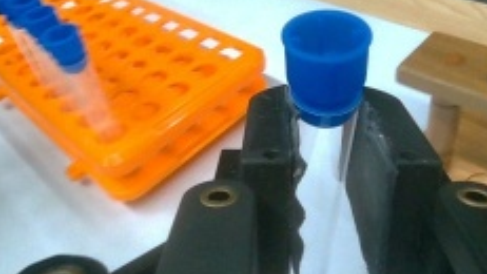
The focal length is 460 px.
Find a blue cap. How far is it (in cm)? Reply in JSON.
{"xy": [327, 34], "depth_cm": 7.3}
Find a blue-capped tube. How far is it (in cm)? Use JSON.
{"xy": [64, 45], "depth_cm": 20.0}
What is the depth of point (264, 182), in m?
0.072
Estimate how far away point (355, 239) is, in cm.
23.5
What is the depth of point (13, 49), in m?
0.348
